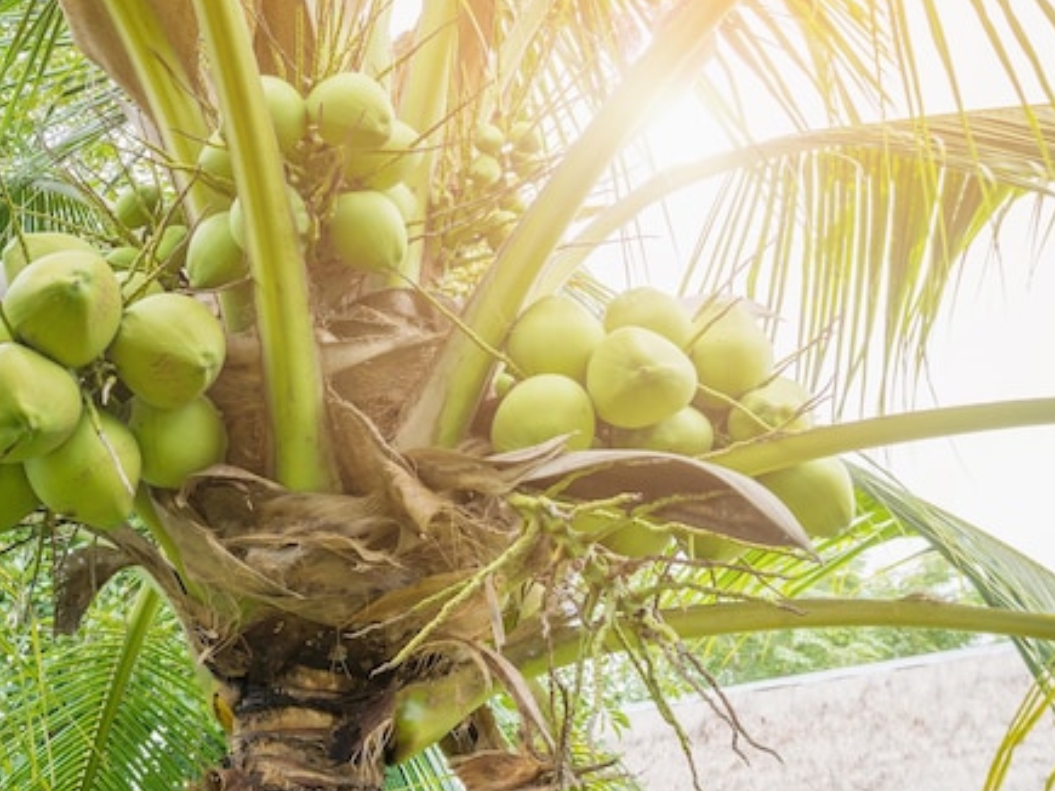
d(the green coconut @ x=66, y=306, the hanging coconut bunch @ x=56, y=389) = 0.13 m
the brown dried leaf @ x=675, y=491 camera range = 2.98 m
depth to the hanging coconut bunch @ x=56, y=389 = 2.88 m
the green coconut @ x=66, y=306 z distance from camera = 2.88 m
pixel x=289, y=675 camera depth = 3.34 m
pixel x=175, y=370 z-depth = 3.03 m
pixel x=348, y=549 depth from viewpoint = 3.14 m
